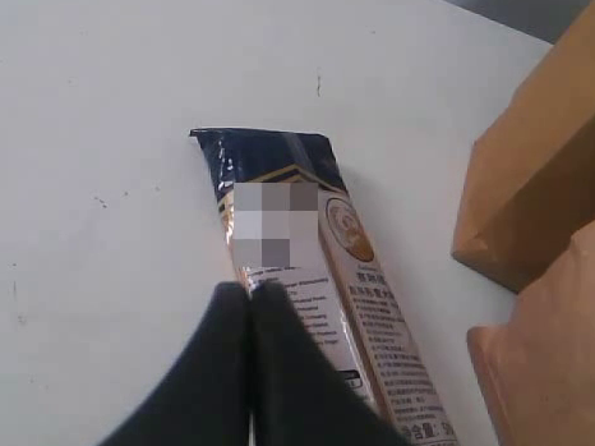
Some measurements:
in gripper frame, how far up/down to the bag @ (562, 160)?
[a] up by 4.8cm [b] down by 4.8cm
b
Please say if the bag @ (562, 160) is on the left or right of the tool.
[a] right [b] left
a
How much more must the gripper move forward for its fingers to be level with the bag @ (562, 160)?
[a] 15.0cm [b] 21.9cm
b
